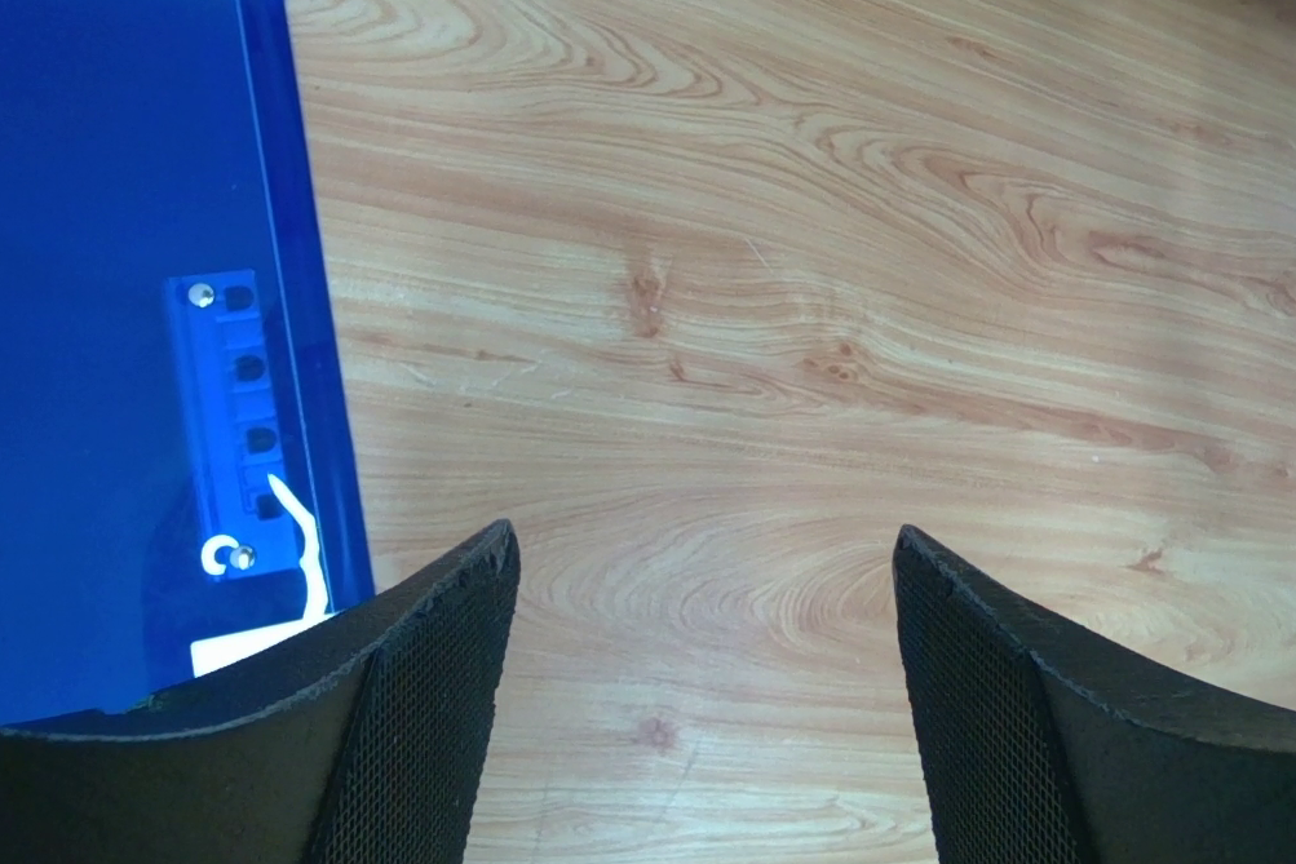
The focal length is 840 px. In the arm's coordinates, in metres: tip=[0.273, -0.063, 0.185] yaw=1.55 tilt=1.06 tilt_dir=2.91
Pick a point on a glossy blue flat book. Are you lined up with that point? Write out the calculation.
Glossy blue flat book: at (63, 314)
Going straight down, the gripper lands at: (544, 551)
Gap right in the picture ≈ -0.156 m
Gap up in the picture ≈ 0.072 m
Picture right, in the arm's axes = (cos(yaw), sin(yaw)) = (cos(1.55), sin(1.55)) = (0.021, 1.000)
Picture up, in the arm's axes = (-sin(yaw), cos(yaw)) = (-1.000, 0.021)
Move = gap right × picture right + gap up × picture up = -0.156 × (0.021, 1.000) + 0.072 × (-1.000, 0.021) = (-0.075, -0.154) m
New position = tip + move = (0.273, -0.063) + (-0.075, -0.154) = (0.198, -0.217) m
Length of the move = √((-0.075)² + (-0.154)²) = 0.171 m
Lined up (within 0.02 m)? 0.171 ≥ 0.02, so no
